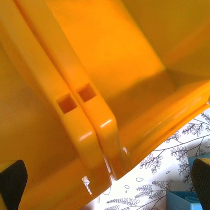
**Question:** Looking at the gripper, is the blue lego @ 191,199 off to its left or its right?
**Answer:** Right

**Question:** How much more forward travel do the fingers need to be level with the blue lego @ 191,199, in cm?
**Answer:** Around 2.0 centimeters

